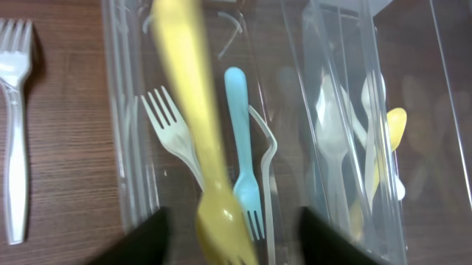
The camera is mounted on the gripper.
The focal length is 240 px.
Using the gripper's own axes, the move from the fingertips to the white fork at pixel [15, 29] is 0.18 meters left, 0.06 meters up and 0.14 meters forward.
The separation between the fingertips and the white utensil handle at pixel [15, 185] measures 0.18 meters.
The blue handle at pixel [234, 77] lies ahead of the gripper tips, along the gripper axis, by 0.16 meters.
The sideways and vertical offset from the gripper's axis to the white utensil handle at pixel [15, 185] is 0.16 meters left and 0.04 meters down.
